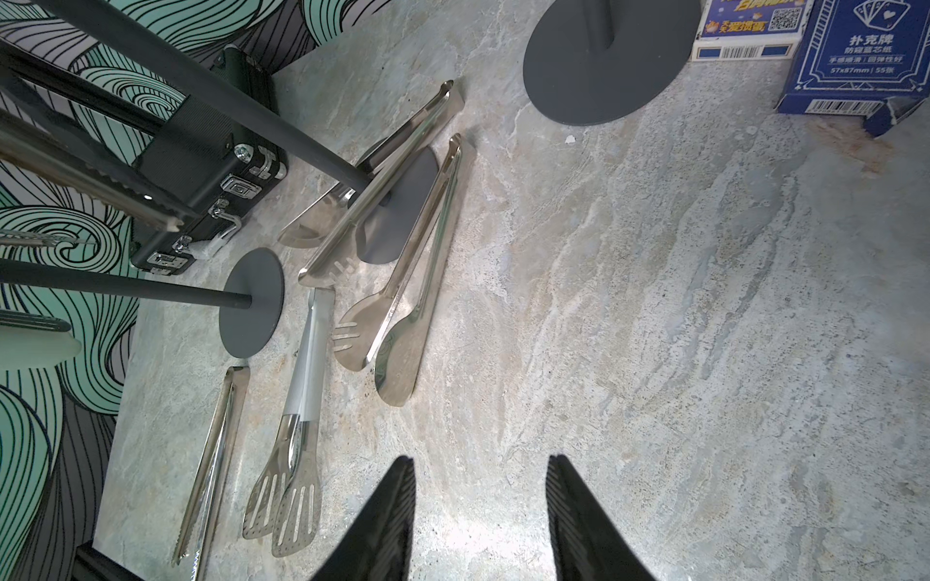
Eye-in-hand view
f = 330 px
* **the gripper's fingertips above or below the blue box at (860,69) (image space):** Below.
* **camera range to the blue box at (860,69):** 194 mm.
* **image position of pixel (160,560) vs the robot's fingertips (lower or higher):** Lower.
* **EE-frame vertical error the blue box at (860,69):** 110 mm up.
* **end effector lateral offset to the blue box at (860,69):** 229 mm right.
